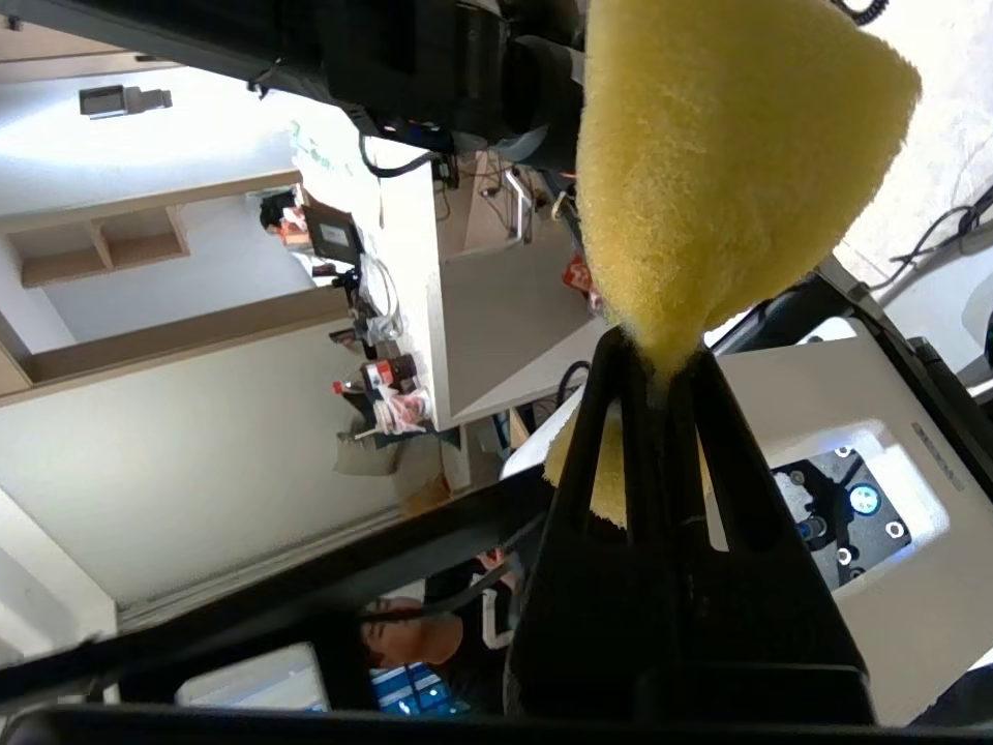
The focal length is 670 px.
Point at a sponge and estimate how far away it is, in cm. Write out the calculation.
Position in the image: (749, 99)
Edges: (579, 189), (876, 189)
Apparent size = 876 - 579 = 297 px
Actual size ≈ 4.9 cm
Distance = focal length × actual size / apparent size = 670 × 4.9 / 297 = 11.1 cm
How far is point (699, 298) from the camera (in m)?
0.106
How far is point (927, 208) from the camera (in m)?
1.196
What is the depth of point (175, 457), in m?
3.793
